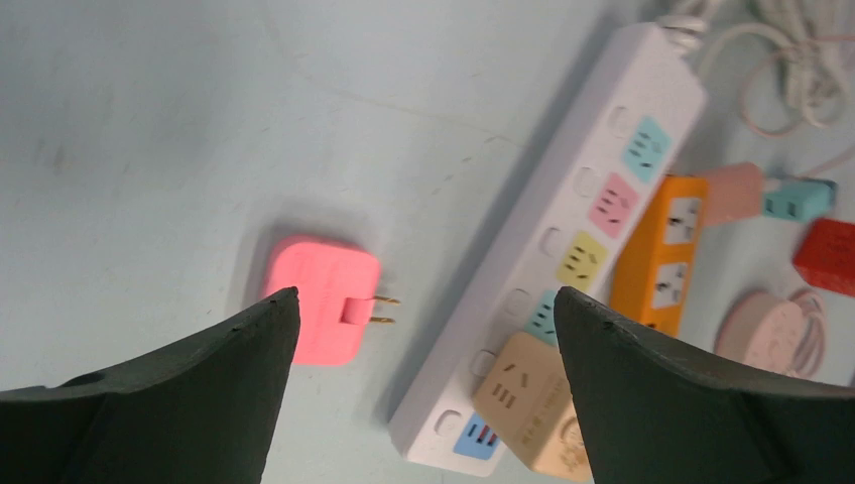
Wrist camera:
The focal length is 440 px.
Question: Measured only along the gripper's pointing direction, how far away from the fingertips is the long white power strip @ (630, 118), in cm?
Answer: 14.5

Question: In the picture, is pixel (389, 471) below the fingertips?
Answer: Yep

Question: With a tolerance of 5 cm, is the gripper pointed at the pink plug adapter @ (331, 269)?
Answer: Nope

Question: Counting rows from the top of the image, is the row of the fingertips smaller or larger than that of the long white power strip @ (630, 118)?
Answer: Larger

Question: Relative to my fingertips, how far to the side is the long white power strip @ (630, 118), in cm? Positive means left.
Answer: -12.4

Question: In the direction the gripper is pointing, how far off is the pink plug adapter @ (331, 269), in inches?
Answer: 1.9

